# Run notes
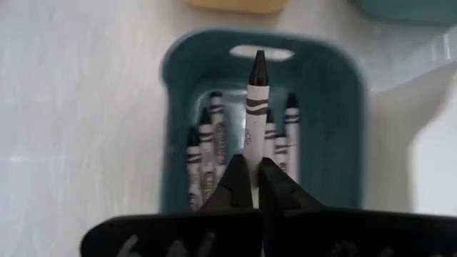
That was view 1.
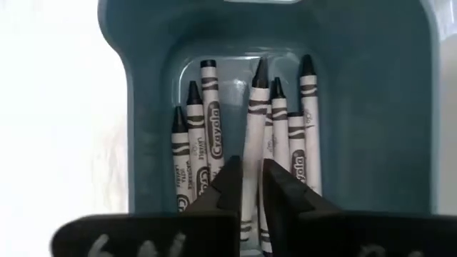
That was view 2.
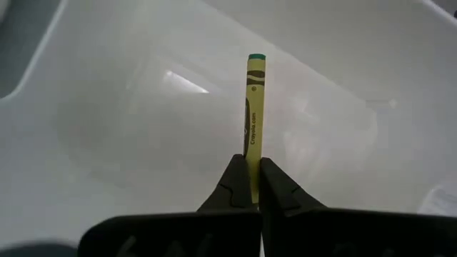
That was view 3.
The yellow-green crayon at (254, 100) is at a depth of 10 centimeters.
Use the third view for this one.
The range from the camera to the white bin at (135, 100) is 14 centimeters.
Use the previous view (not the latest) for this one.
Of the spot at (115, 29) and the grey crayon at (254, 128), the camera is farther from the grey crayon at (254, 128).
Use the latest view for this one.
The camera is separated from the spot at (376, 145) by 16 centimeters.
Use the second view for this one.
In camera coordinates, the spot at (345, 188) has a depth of 12 centimeters.
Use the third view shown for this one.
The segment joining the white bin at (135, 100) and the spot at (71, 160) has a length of 5 centimeters.
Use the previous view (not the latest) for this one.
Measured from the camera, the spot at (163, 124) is 11 centimeters away.
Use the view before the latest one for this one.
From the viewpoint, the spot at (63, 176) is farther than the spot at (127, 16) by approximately 4 centimeters.
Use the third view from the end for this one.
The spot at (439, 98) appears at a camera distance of 12 centimeters.
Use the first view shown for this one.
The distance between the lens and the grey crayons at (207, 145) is 16 centimeters.
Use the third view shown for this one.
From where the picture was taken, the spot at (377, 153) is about 16 centimeters away.
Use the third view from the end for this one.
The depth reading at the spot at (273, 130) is 17 centimeters.
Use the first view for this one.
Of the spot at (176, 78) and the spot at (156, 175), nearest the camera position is the spot at (176, 78).
